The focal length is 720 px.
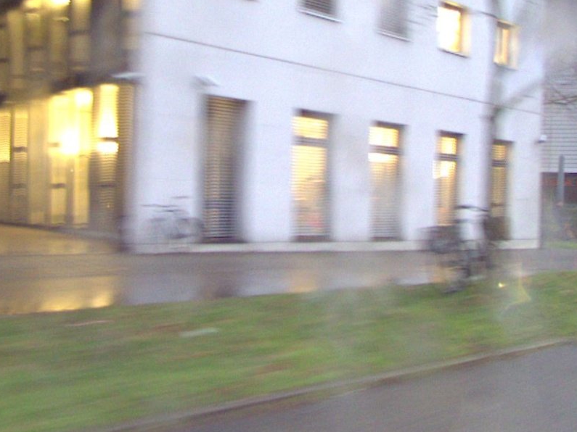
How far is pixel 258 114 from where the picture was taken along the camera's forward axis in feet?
50.6

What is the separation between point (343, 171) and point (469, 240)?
774 cm

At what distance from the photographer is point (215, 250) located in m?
14.6

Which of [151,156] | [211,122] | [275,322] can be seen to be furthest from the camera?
[211,122]

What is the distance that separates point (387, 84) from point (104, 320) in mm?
13334

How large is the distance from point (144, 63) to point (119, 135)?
4029 millimetres

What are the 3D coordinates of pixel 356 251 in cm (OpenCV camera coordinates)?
(152, 79, 1668)

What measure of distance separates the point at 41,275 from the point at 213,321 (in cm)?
339

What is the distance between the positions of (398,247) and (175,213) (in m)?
6.99

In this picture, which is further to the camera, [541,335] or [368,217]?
[368,217]

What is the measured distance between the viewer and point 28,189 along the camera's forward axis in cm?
2110

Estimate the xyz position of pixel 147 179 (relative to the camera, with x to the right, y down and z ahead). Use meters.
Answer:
(-2.70, -0.67, 13.51)

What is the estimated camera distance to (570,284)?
1173cm

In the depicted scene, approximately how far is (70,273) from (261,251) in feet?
20.1

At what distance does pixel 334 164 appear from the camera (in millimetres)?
17331

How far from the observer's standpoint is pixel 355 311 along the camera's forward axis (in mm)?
8043

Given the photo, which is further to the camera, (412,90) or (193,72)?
(412,90)

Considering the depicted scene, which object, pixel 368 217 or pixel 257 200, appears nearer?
pixel 257 200

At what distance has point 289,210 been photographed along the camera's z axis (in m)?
16.1

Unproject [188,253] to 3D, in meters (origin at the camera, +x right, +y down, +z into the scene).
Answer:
(-1.98, 0.71, 14.00)

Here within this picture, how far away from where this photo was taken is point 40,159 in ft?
65.5

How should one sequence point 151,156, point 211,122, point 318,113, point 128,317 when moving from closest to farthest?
point 128,317
point 151,156
point 211,122
point 318,113

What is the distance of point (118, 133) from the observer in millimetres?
17274
